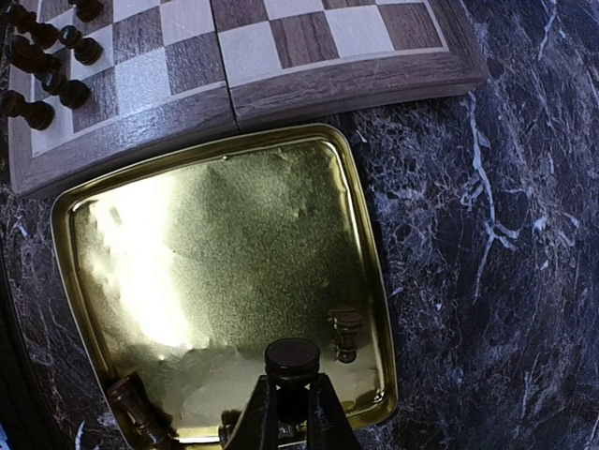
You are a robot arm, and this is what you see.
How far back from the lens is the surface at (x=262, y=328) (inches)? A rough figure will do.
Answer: The depth of the surface at (x=262, y=328) is 7 inches.
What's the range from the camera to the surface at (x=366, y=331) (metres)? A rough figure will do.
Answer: From the viewpoint of this photo, the surface at (x=366, y=331) is 0.17 metres away.
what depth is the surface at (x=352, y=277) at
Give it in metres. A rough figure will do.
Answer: The range from the camera to the surface at (x=352, y=277) is 0.17 metres.
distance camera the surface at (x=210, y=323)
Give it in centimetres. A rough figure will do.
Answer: Along the camera's viewing axis, the surface at (x=210, y=323) is 17 centimetres out.
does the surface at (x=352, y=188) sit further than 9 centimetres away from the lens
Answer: Yes
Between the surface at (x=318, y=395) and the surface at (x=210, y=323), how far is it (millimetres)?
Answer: The surface at (x=318, y=395) lies at a distance from the surface at (x=210, y=323) of about 106 millimetres.
